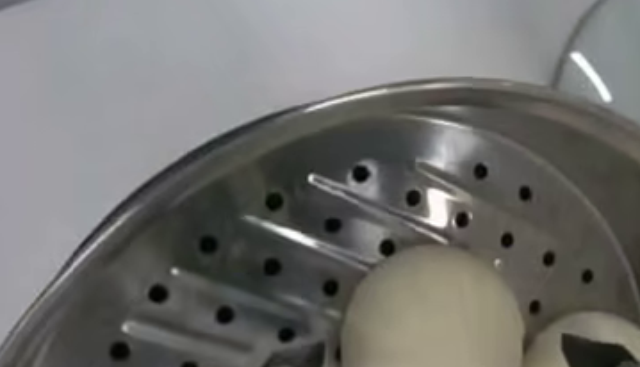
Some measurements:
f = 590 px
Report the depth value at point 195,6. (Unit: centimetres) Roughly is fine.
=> 37 centimetres
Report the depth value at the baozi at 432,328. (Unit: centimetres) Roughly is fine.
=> 24 centimetres
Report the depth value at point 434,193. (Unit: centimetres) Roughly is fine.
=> 25 centimetres
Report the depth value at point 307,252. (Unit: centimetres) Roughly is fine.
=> 24 centimetres
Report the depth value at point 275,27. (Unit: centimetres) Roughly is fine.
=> 38 centimetres
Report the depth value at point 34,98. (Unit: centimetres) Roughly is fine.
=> 35 centimetres
